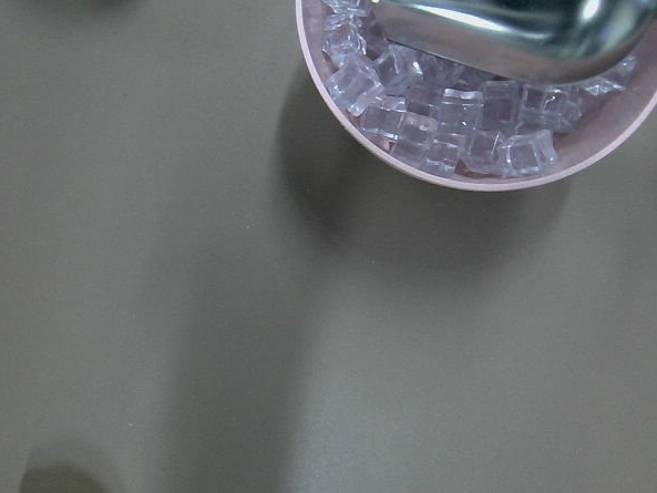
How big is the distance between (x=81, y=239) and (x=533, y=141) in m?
0.29

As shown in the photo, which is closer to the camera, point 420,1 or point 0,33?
point 420,1

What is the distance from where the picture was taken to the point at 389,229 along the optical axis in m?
0.34

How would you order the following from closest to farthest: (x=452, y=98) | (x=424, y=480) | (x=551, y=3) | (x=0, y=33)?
(x=551, y=3)
(x=452, y=98)
(x=424, y=480)
(x=0, y=33)

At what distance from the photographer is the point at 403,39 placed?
27.7 centimetres

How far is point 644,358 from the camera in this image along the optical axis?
0.33 meters

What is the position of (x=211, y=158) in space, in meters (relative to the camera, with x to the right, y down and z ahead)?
(-0.080, -0.060, 0.348)

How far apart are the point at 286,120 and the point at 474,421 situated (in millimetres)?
236

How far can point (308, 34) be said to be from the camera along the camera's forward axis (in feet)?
0.88

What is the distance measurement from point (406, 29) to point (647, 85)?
0.415 feet

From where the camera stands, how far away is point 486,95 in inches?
11.29

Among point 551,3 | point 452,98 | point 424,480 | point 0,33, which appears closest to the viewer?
point 551,3

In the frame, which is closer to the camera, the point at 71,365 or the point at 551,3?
the point at 551,3

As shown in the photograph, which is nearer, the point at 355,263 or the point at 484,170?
the point at 484,170

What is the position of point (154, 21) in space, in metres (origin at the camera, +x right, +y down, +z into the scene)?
(-0.121, -0.156, 0.354)

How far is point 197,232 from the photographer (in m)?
0.35

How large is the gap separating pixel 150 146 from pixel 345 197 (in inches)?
5.44

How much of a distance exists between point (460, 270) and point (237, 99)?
190mm

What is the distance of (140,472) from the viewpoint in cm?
34.0

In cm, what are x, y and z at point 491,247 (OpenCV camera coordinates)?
(10.8, 0.1, 34.0)

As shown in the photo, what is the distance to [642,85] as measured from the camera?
0.873 feet

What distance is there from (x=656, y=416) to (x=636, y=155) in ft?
0.56

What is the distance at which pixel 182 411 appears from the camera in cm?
34.1
